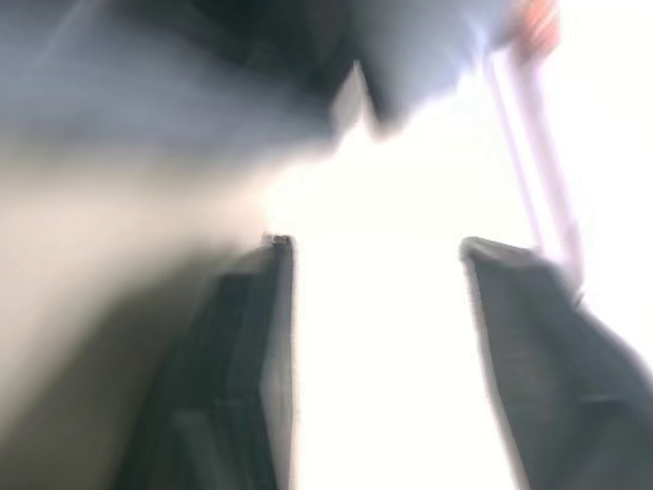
i need the depth for the point at [252, 462]
I need it in inches. Number only.
Answer:
2.4
Which of these two is further from the camera: the point at [614, 373], the point at [491, 270]?
Answer:
point at [491, 270]
If I'm looking through this camera, how far away is the point at [606, 369]? I need it in inches. Number only.
Answer:
2.4
Find the depth of the point at [588, 452]. I need it in inches. Number only.
Answer:
2.4
How far does the camera sit from the point at [554, 479]? I need it in inches. Number only.
Answer:
2.6
What is the depth value of the point at [524, 302]? I need it in inches. Number only.
Answer:
2.9
